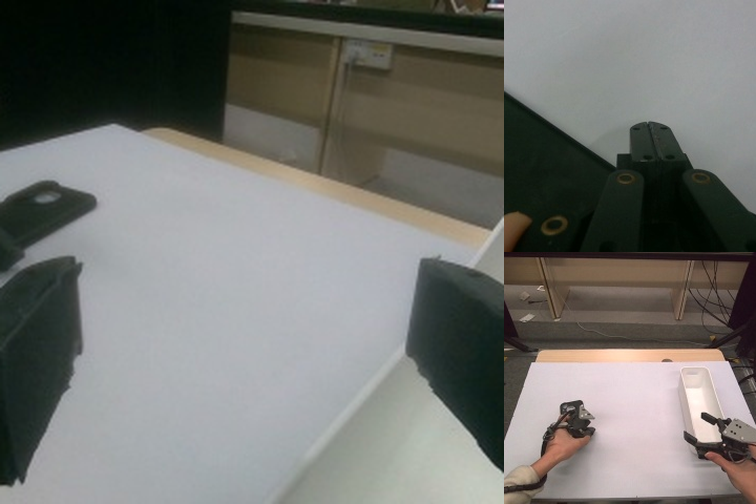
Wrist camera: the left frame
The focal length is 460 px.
Q: How far back from the lens is the case at [36, 206]? Report lengths in centimetres. Number only.
A: 42.6
Q: How far away does pixel [418, 210] sit from the point where this was shot? Report lengths in centimetres. Number only.
A: 54.2
Q: How much distance separates the camera from pixel [469, 28]? Report lengths in centimetres. Number only.
A: 99.2
Q: Give the 3D distance separating the case at [36, 206] and pixel [205, 397]. Report lengths in centimetres. Number only.
A: 28.0
Q: which is nearer, pixel [55, 112] or pixel [158, 146]
A: pixel [158, 146]
Q: Distance of pixel [418, 210] relative to pixel [152, 44]? Report lengths in centimetres. Number only.
A: 129.3
Q: Quick one: depth of pixel [490, 163]? Report lengths in centimetres. Number only.
A: 161.4
Q: Let me check the distance from pixel [490, 163] to pixel [55, 112]. Report lengths in centimetres. Number only.
A: 143.3
